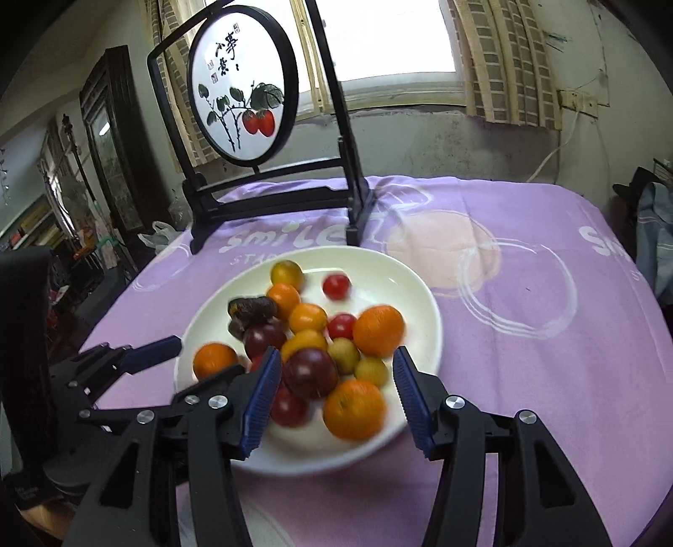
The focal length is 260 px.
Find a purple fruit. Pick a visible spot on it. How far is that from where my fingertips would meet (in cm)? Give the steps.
Where the fingertips would meet: pixel (340, 358), depth ≈ 12.9 cm
Purple fruit: pixel (310, 372), depth ≈ 15.9 cm
Forward = object depth - fingertip depth = 15.9 - 12.9 = 3.0 cm
Right of the fingertips ≈ -1.9 cm
Down from the fingertips ≈ 1.8 cm
Straight-line distance = √(forward² + right² + down²) = √(3.0² + (-1.9)² + 1.8²) = 4.0 cm
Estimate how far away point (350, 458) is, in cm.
13.0
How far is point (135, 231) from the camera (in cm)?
128.3
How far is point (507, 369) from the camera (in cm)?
17.5
